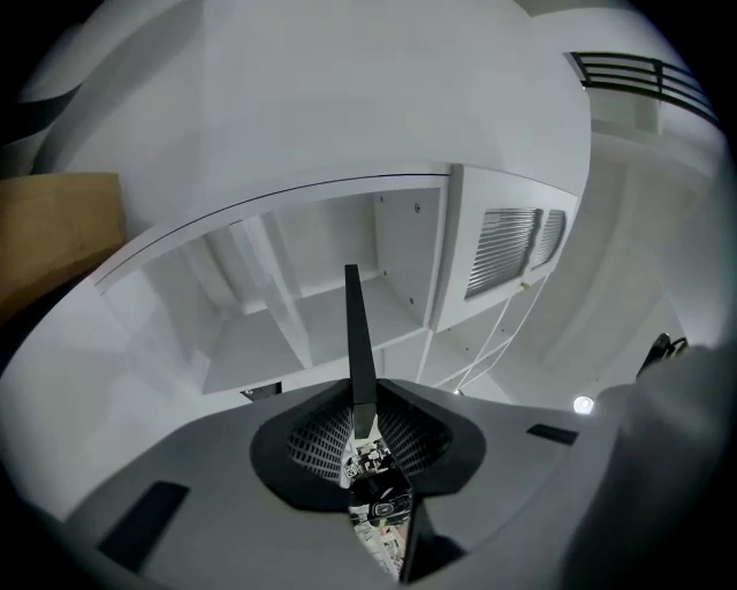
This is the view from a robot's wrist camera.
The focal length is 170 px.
The real-world distance between the spot at pixel (460,297) and the spot at pixel (412,368) is approximately 28.8 centimetres.
As the crow flies, the spot at pixel (480,324) to the spot at pixel (237,286) is 75.9 centimetres.
Of the spot at pixel (412,368) and the spot at pixel (427,248), the camera is farther from the spot at pixel (412,368).
Between the spot at pixel (480,324) and the spot at pixel (237,286), the one lying at greater depth is the spot at pixel (480,324).
Relative to the camera, the spot at pixel (460,297) sits at a depth of 28.4 centimetres.
The scene depth at the spot at pixel (471,363) is 63.2 centimetres.
Along the camera's viewing axis, the spot at pixel (477,295) is 32.0 centimetres out.
